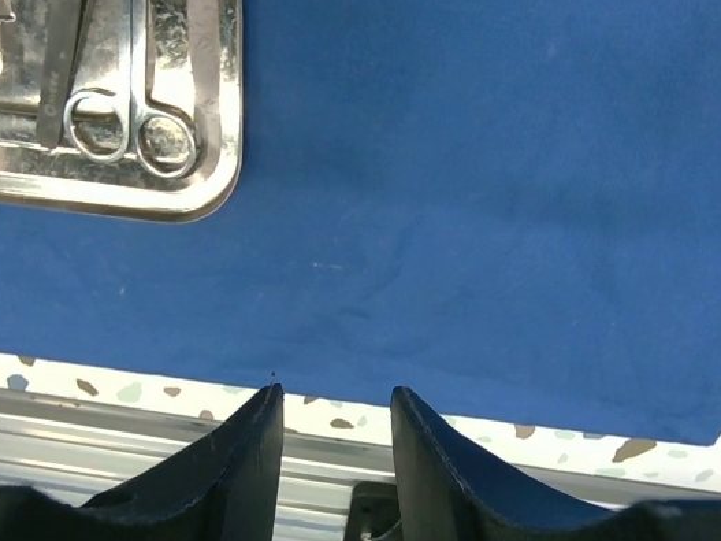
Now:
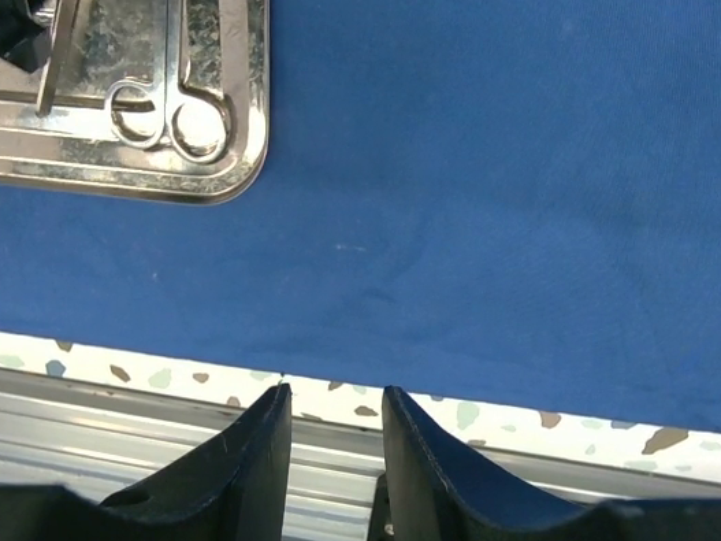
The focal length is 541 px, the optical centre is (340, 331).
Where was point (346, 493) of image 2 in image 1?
[322, 502]
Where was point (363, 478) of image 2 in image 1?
[338, 487]
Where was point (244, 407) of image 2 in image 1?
[221, 416]
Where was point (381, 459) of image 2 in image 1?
[357, 469]
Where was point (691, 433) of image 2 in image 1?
[659, 443]
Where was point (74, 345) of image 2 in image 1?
[37, 360]
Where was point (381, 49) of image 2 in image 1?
[360, 67]
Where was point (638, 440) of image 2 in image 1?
[608, 449]
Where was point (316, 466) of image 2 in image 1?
[289, 476]
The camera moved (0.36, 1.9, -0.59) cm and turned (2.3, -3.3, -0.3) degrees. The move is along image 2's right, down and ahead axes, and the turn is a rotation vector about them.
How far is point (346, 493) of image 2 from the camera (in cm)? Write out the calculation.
In image 1: (322, 502)
Lens distortion: small
Without the rotation = (322, 502) rotated by (-2.3, 3.3, 0.3) degrees = (352, 526)
Shift in y = 526 - 493 = 33 px
Pixels from centre = 526 - 331 = 195 px
Depth = (focal length · move down - pixels from centre · move ahead) / shift = (541 · 1.9 - 195 · (-0.59)) / 33 = (1027.9 - (-115.05)) / 33 = 1142.95 / 33 = 34.6 cm
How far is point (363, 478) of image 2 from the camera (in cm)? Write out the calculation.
In image 1: (338, 487)
Lens distortion: small
Without the rotation = (338, 487) rotated by (-2.3, 3.3, 0.3) degrees = (368, 511)
Shift in y = 511 - 478 = 33 px
Pixels from centre = 511 - 331 = 180 px
Depth = (focal length · move down - pixels from centre · move ahead) / shift = (541 · 1.9 - 180 · (-0.59)) / 33 = (1027.9 - (-106.2)) / 33 = 1134.1 / 33 = 34.4 cm
